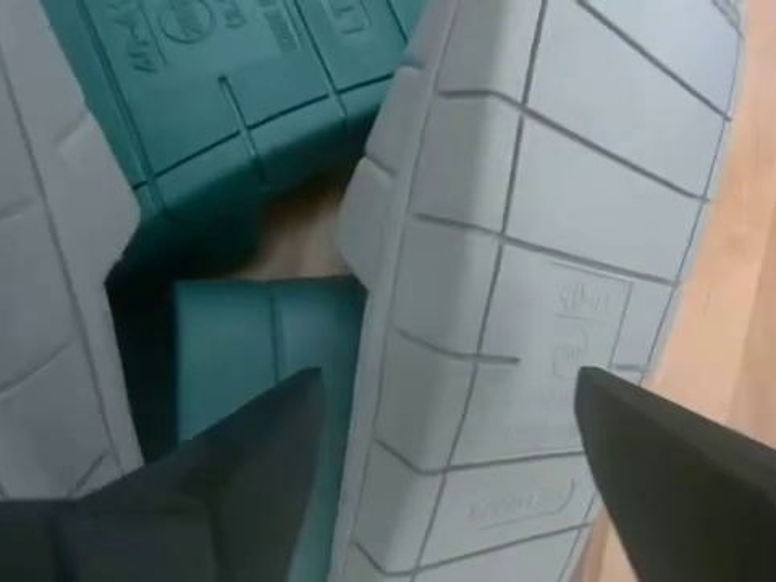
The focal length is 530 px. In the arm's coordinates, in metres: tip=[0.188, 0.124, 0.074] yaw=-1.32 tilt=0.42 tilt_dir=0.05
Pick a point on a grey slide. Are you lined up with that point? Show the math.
Grey slide: pixel (532, 188)
Where the gripper would land: (458, 384)
Offset right in the picture ≈ 0.013 m
Offset up in the picture ≈ 0.039 m
Picture right, in the arm's axes = (cos(yaw), sin(yaw)) = (cos(-1.32), sin(-1.32)) = (0.248, -0.969)
Picture up, in the arm's axes = (-sin(yaw), cos(yaw)) = (0.969, 0.248)
Move = offset right · picture right + offset up · picture up = 0.013 · (0.248, -0.969) + 0.039 · (0.969, 0.248) = (0.041, -0.003) m
New position = tip + move = (0.188, 0.124) + (0.041, -0.003) = (0.229, 0.121) m
Distance to move = √(0.041² + (-0.003)²) = 0.041 m
Lined up (within 0.02 m)? 0.041 ≥ 0.02, so no
